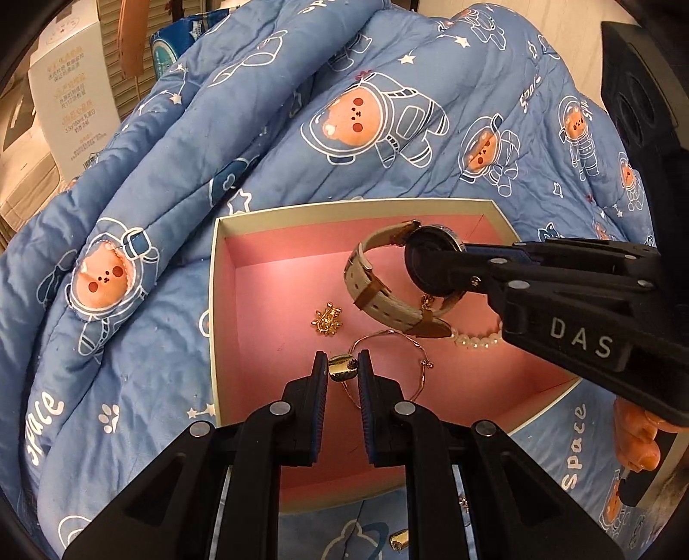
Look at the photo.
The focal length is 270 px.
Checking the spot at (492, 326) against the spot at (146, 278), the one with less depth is the spot at (146, 278).
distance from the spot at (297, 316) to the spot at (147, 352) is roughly 102 millimetres
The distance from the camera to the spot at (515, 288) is 67 millimetres.
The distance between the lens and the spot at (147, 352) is 128 millimetres.
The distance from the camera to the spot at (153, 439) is 102 millimetres.
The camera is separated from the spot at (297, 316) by 162 millimetres.
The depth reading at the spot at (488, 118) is 183 millimetres.
